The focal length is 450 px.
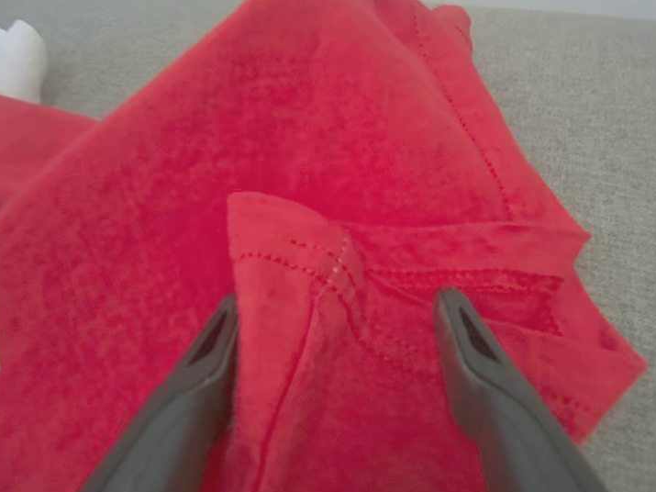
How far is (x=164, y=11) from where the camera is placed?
270 mm

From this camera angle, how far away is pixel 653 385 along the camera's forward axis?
3.59 inches

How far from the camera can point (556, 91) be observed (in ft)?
0.546

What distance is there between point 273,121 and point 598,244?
99mm

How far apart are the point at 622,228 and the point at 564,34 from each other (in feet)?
0.390

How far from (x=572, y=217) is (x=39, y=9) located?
0.335 m

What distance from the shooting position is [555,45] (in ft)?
0.626

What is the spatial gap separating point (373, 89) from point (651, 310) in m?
0.098

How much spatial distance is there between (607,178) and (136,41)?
229mm

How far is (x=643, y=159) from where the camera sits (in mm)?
135

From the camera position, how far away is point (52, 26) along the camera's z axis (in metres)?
0.277

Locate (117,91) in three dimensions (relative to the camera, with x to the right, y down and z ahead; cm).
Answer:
(-9.1, -6.7, 20.9)

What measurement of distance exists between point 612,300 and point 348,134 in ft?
0.284

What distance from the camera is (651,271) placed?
0.109 metres

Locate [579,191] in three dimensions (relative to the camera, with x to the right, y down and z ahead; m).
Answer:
(0.075, -0.016, 0.130)

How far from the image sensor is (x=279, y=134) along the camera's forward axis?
0.460 ft

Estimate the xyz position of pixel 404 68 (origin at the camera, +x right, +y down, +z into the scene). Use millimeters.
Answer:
(24, -54, 143)

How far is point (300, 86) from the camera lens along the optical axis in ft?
0.467
